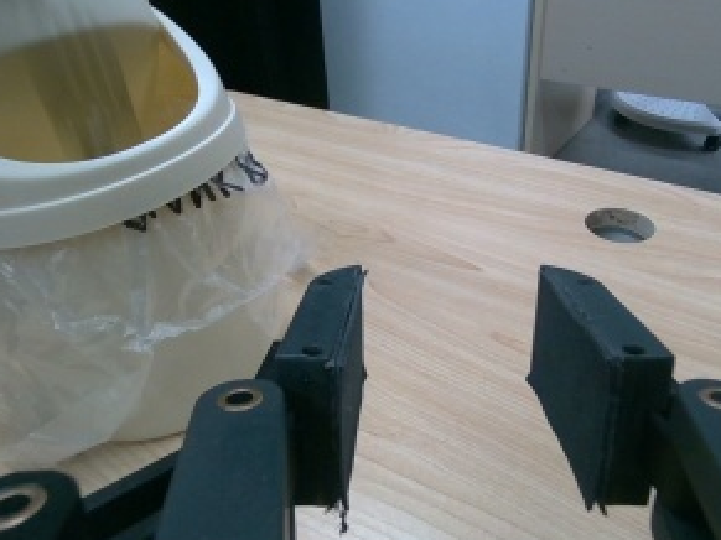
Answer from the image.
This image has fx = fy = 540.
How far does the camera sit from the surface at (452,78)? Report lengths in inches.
64.7 inches.

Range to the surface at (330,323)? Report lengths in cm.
8.3 centimetres.

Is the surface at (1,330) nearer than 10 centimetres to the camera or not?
No.

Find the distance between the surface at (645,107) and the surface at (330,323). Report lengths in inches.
79.4 inches.

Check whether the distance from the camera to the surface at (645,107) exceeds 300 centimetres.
No.

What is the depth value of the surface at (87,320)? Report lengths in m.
0.215 metres.

